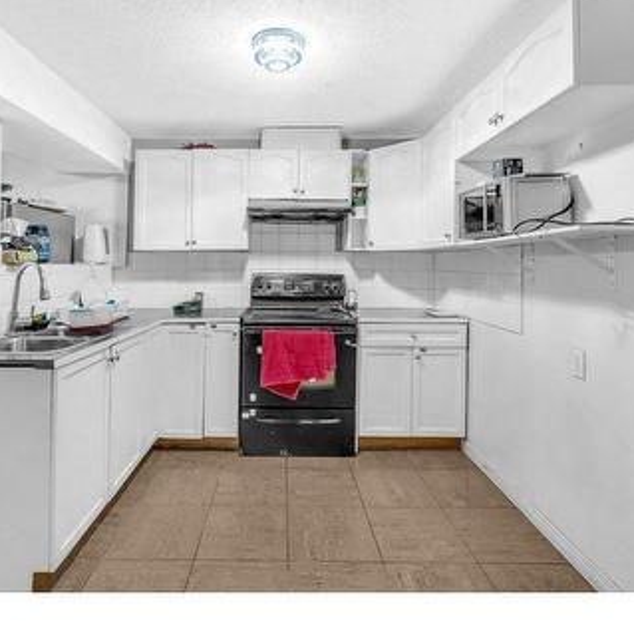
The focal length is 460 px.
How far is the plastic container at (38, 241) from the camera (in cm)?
290.6
